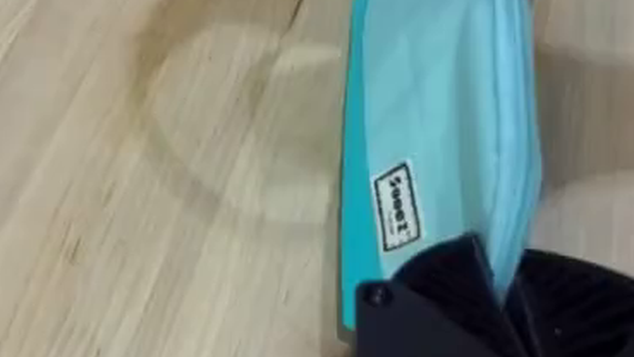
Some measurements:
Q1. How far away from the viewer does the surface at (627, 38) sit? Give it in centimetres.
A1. 34.8 centimetres.

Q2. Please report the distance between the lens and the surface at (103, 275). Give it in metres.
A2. 0.283 metres.

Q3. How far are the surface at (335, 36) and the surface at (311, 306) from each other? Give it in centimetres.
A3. 15.4 centimetres.

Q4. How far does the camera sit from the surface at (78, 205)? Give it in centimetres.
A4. 30.0 centimetres.

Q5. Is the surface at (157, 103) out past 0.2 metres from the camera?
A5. Yes.

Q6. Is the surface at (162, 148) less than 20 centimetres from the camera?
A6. No.

